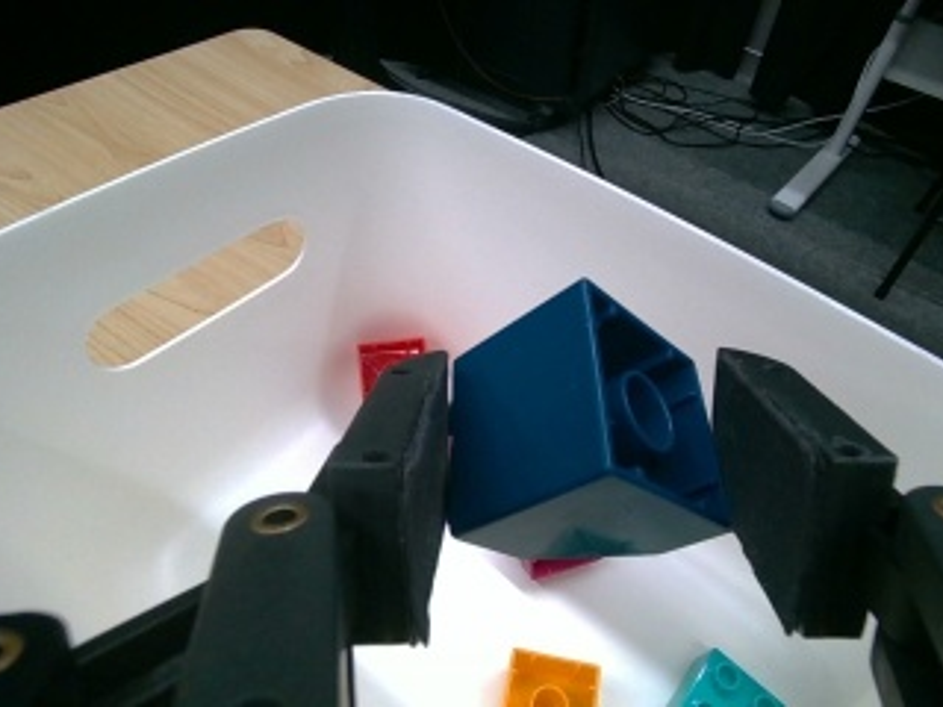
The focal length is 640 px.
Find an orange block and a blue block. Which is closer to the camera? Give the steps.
Orange block: pixel (558, 673), depth ≈ 22.4 cm
Blue block: pixel (584, 478), depth ≈ 8.1 cm
Depths: 8.1 < 22.4
Closer: blue block
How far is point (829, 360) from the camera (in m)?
0.188
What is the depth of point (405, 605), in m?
0.072
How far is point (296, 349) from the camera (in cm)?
27.1
